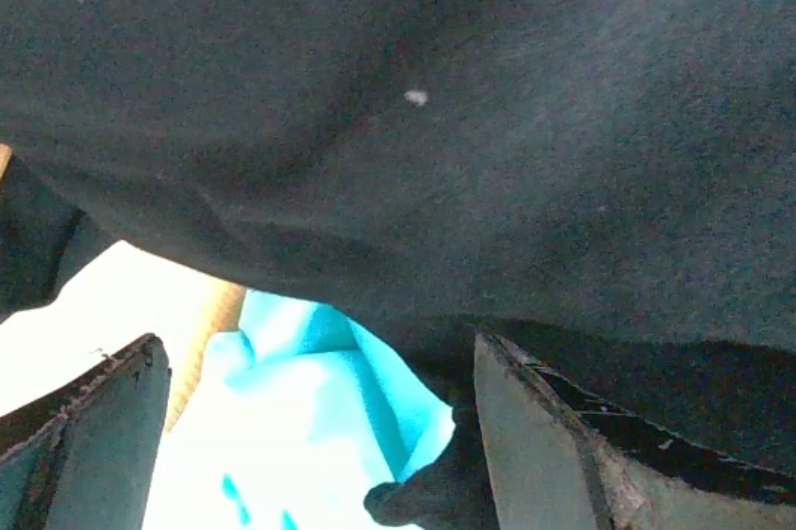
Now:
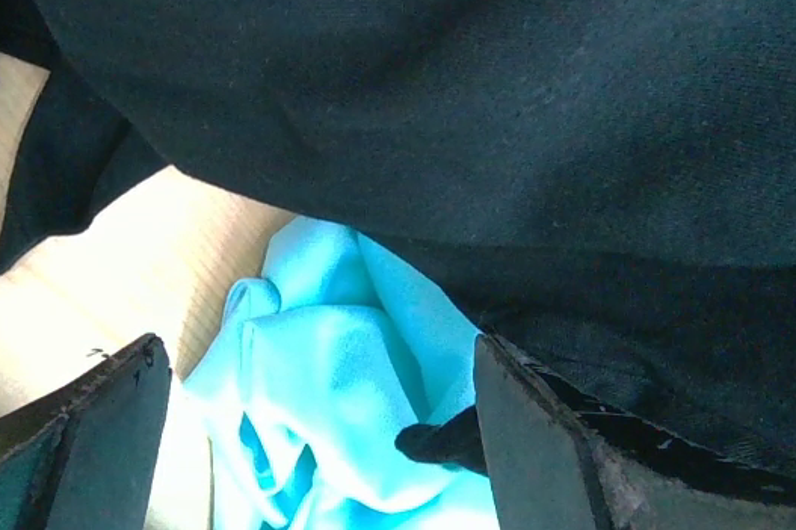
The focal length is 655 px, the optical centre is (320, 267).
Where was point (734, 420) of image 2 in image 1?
hidden
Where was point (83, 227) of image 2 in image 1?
[50, 300]
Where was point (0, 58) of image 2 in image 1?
out of view
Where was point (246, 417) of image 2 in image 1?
[227, 472]
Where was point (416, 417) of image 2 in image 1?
[388, 470]
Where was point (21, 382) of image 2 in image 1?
hidden
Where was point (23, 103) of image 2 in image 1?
out of view
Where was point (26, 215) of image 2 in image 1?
out of view
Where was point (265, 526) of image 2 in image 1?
out of view
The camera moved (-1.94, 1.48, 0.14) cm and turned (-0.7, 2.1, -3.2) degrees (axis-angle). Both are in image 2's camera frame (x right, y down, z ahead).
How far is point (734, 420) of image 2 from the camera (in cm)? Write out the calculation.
In image 1: hidden, so can't triangulate
Estimated depth ≈ 11.2 cm
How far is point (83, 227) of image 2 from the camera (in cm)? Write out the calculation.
In image 1: (50, 300)
Lens distortion: small
With the camera's turn undone = (50, 300) rotated by (0.7, -2.1, 3.2) degrees = (20, 276)
Disparity in x = 20 - 83 = -63 px
Pixels from centre = 20 - 320 = -300 px
Depth = (focal length · move right - pixels from centre · move ahead) / disparity = (655 · (-1.94) - (-300) · 0.14) / (-63) = (-1270.7 - (-42)) / (-63) = -1228.7 / (-63) = 19.5 cm
